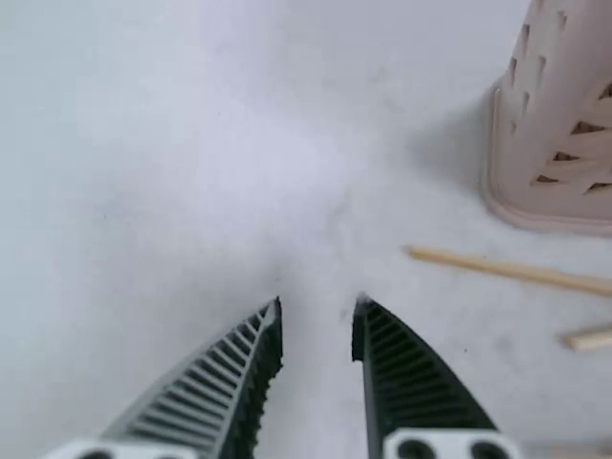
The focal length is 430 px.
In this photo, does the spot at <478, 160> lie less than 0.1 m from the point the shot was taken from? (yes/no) No.
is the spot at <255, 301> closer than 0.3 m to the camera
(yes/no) Yes.
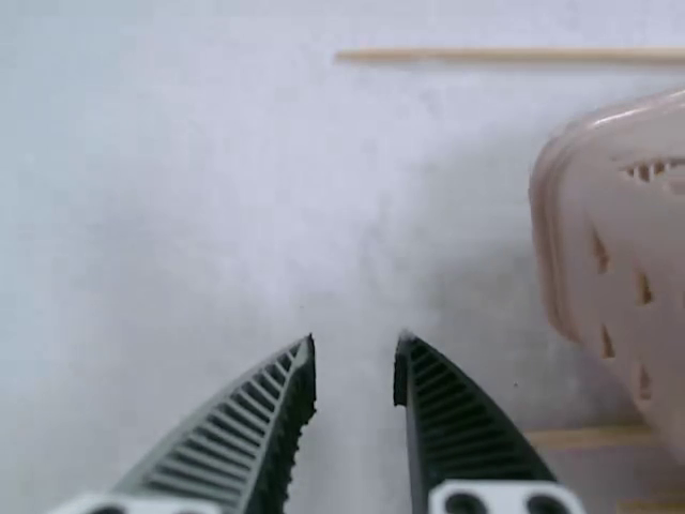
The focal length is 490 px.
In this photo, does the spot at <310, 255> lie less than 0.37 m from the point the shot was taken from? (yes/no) Yes.
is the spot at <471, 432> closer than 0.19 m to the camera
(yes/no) Yes.
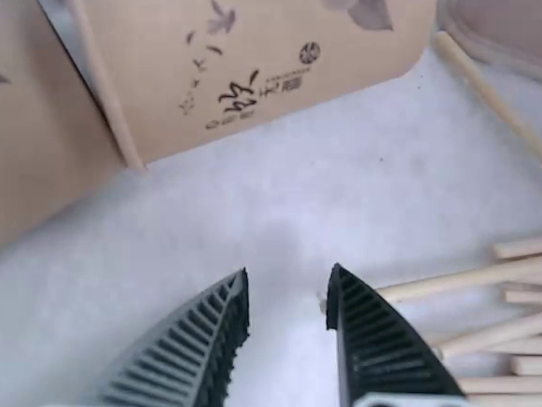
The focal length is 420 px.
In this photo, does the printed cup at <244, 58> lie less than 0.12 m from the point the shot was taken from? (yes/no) Yes.
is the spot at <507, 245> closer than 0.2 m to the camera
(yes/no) Yes.
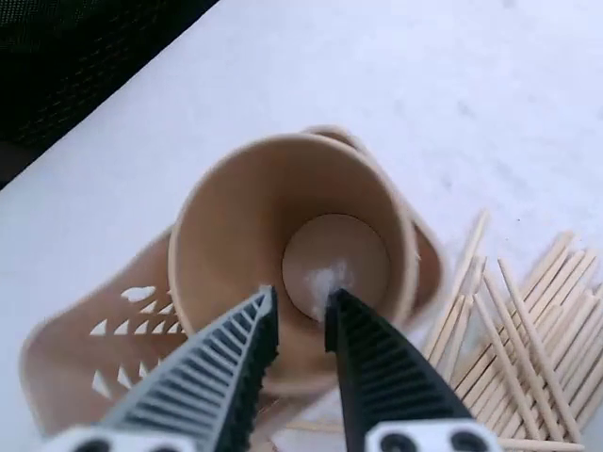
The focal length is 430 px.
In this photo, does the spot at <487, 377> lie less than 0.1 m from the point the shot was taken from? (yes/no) No.
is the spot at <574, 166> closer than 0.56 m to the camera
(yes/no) Yes.
